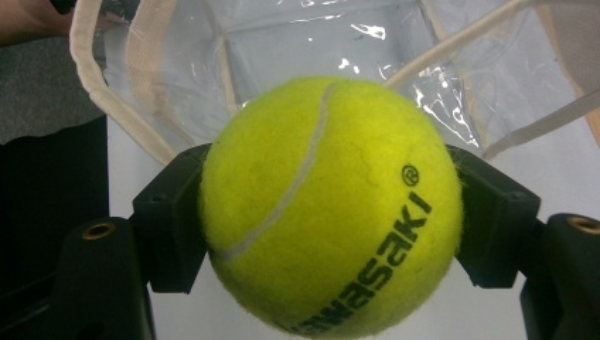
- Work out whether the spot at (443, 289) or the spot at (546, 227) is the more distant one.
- The spot at (443, 289) lies farther out.
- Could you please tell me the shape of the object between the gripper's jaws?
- Round, like a sphere
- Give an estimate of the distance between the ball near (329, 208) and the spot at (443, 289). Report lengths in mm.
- Close to 267 millimetres.
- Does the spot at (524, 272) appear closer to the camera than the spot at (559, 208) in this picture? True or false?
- True
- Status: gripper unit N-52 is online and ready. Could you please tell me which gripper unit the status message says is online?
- The status message says gripper unit N-52 is online.
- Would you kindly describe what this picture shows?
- A black gripper holds a yellow-green tennis ball with black lettering above a white surface, with a clear plastic bag with beige trim behind it.
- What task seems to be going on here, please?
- The gripper seems to be picking up or moving the object it holds, perhaps into or out of the clear bag.
